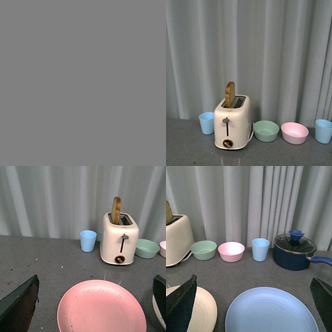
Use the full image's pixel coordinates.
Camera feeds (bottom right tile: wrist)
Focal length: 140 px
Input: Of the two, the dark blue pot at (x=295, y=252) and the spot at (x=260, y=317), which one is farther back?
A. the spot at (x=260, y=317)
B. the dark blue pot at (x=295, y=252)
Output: B.
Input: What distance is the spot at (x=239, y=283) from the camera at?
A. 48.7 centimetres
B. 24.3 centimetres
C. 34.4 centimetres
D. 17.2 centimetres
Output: A.
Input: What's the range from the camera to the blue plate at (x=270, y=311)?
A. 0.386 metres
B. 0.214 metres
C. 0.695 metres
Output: A.
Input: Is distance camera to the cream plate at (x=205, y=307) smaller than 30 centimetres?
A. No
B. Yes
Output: A.
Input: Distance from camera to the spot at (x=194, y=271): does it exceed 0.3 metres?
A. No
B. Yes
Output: B.
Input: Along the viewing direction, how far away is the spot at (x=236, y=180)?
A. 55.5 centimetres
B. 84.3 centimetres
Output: A.
